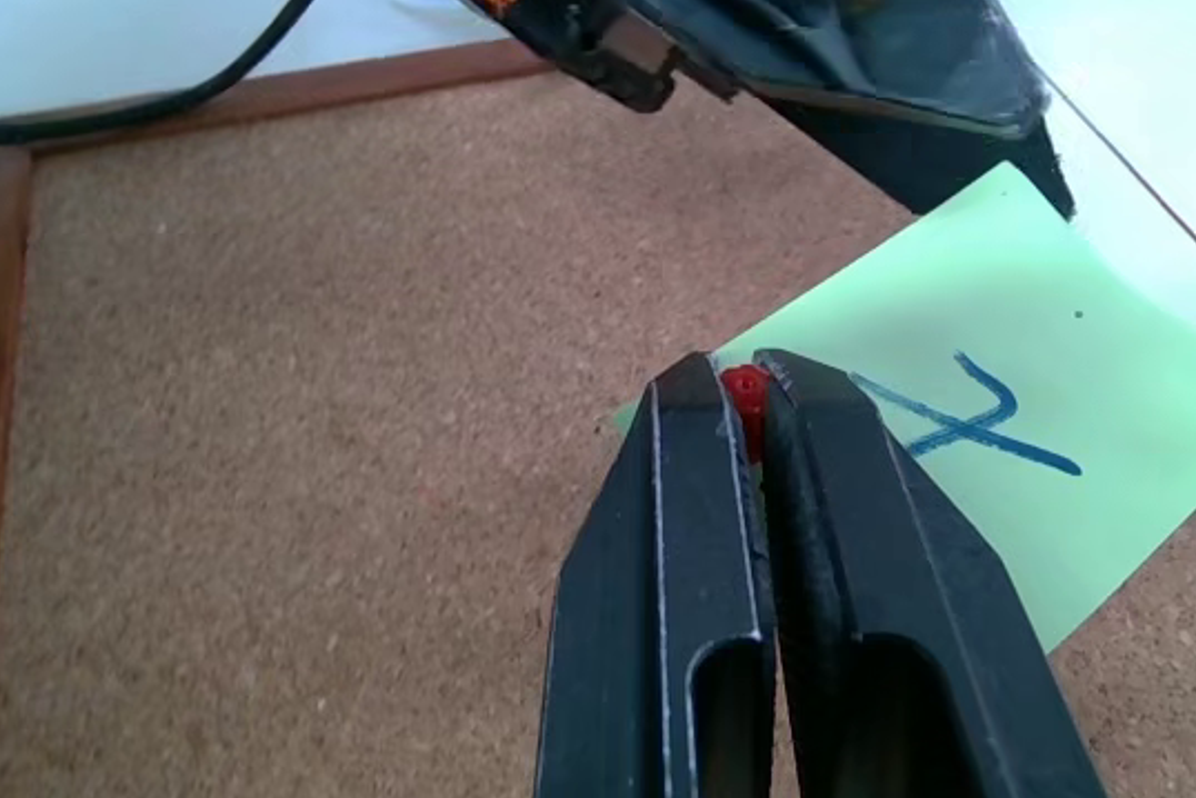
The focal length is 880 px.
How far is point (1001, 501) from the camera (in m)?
0.100
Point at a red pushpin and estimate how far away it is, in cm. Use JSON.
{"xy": [743, 381], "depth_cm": 9.1}
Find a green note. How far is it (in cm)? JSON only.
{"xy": [985, 314], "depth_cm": 11.4}
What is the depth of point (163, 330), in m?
0.219
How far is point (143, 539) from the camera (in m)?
0.187
